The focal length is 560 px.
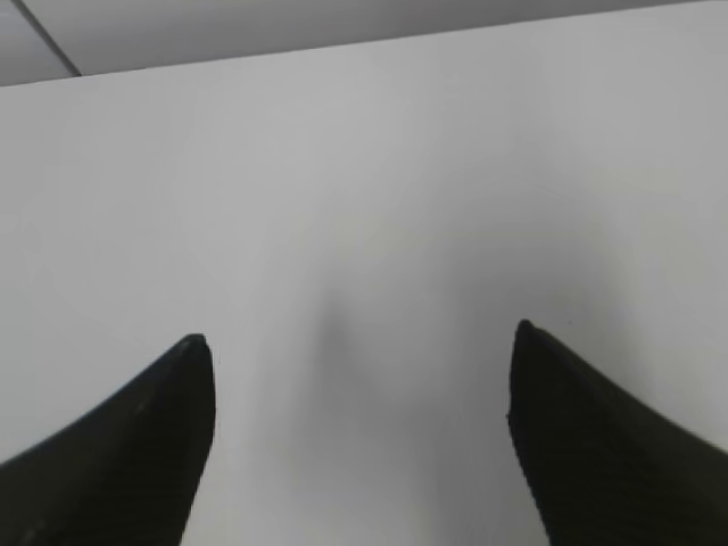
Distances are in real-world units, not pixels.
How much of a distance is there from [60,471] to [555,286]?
0.176m

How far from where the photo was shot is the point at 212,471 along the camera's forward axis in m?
0.199

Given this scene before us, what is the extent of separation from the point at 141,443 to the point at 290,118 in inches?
7.94

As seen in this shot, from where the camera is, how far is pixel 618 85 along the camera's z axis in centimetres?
24.5

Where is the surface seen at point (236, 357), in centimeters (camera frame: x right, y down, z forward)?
(-5.0, 4.1, 21.6)

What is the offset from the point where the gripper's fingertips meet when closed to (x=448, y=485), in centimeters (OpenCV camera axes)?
(2.8, 5.1, 6.4)

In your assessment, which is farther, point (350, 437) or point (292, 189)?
point (292, 189)

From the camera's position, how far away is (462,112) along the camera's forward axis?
9.90 inches

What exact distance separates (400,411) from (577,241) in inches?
3.67

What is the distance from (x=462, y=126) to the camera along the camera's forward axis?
24.8cm

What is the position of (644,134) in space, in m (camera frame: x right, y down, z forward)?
(0.114, -0.048, 0.232)

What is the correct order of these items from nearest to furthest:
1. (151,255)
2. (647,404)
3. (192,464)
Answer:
(192,464), (647,404), (151,255)

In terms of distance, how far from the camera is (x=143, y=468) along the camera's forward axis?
0.086 meters

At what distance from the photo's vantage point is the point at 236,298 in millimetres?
227

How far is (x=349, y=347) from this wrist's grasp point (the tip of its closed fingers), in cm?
9.0

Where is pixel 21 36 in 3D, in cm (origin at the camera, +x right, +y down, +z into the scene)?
(-18.1, -11.3, 29.5)

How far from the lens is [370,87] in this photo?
266 mm

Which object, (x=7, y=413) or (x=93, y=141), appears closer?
(x=7, y=413)

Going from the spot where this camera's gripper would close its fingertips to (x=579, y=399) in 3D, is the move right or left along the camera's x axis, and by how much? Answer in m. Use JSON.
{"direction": "right", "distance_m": 0.035}

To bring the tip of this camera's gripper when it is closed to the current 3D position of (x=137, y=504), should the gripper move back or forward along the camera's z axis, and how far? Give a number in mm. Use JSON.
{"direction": "back", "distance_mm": 38}

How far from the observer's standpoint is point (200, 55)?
31.4 cm

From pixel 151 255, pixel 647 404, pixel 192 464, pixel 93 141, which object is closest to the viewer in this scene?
pixel 192 464

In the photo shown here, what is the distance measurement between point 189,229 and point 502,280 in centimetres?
13.5

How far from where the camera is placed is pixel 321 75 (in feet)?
0.899

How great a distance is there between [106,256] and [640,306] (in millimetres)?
217

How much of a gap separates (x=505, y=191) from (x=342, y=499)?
133 mm

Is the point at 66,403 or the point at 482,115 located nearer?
the point at 66,403
